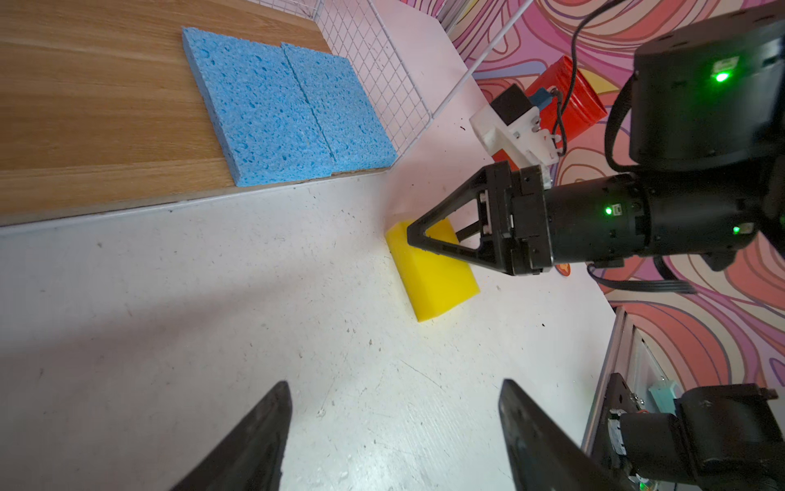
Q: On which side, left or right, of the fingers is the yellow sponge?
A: Right.
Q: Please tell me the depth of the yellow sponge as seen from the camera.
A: About 23.9 centimeters.
